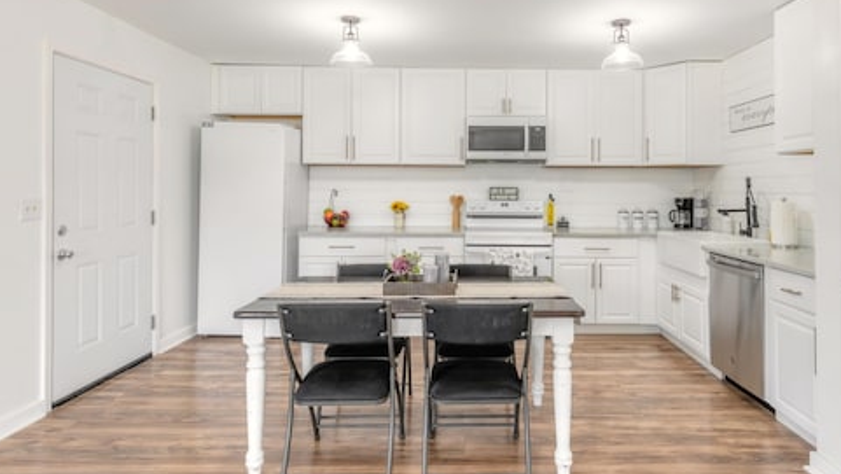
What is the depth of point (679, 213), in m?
5.141
